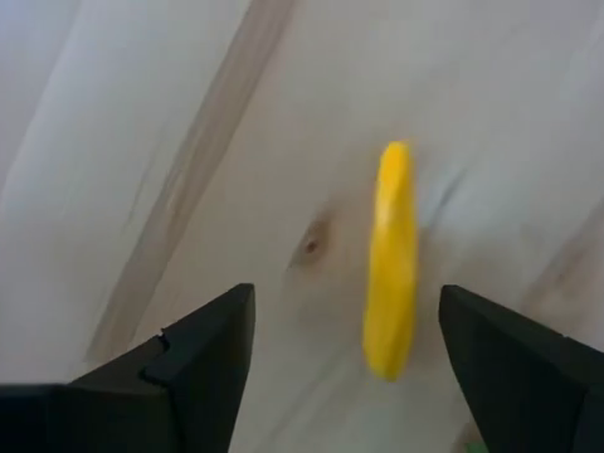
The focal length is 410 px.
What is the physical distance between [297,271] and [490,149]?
6.7 centimetres

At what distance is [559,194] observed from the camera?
0.12 metres

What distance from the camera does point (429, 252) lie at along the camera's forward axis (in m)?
0.12

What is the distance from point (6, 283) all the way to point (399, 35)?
0.463 ft

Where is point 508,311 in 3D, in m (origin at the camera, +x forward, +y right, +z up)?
(0.086, 0.045, -0.018)

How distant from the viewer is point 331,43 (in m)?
0.12

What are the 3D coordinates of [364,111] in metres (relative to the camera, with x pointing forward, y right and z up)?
(0.118, 0.018, 0.033)

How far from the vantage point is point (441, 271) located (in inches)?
4.74

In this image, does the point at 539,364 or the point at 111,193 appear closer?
the point at 539,364

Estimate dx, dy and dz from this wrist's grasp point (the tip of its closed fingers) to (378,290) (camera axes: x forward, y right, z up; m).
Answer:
(0.005, 0.009, 0.002)

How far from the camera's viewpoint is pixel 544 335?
7.4 cm

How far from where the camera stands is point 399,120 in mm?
117

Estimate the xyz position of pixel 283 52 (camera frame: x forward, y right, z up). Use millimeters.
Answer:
(118, -5, 50)

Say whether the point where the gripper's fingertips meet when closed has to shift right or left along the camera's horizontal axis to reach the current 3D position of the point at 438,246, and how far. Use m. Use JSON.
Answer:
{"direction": "right", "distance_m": 0.028}

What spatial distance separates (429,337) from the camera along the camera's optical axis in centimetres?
12.3

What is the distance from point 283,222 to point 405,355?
5.3 cm

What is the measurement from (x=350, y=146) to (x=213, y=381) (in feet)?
0.24

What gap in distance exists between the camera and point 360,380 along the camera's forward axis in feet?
0.41

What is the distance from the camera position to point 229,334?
82 mm

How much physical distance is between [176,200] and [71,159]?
34 mm

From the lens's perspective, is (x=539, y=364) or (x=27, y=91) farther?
(x=27, y=91)

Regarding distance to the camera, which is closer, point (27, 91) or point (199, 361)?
point (199, 361)

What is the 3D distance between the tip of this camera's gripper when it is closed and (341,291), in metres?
0.01

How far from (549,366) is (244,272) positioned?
0.08m

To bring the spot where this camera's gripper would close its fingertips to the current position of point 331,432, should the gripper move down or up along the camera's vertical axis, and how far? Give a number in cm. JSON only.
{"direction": "down", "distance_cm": 4.5}
